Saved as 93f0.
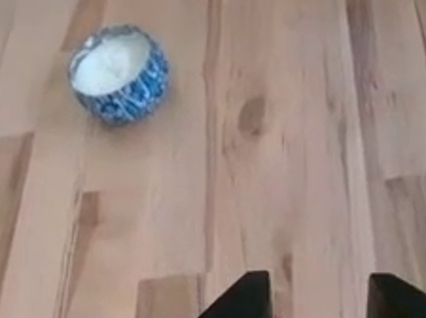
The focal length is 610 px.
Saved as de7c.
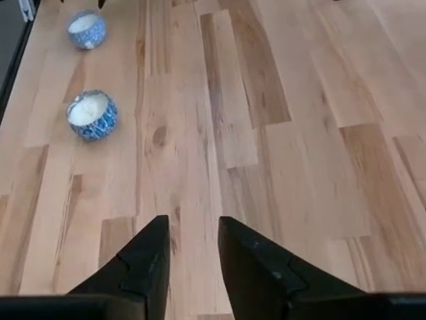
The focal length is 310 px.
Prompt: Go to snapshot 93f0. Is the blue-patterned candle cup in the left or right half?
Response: left

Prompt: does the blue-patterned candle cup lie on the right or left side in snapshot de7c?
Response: left

